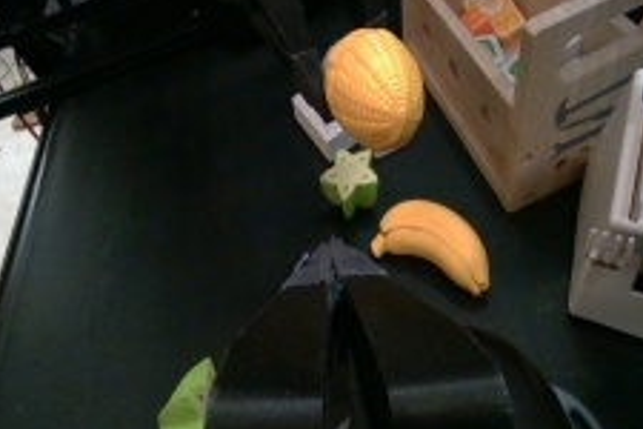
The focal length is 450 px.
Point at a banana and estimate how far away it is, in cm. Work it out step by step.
Pixel: (430, 230)
Endpoints: (383, 220), (488, 260)
Size in the image = √((488 − 383)² + (260 − 220)²) = 112 px
Real size ≈ 8.2 cm
Distance = focal length × real size / size in the image = 450 × 8.2 / 112 = 32.9 cm
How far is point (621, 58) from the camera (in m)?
0.305
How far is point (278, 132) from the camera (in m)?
0.483
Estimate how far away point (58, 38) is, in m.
0.719
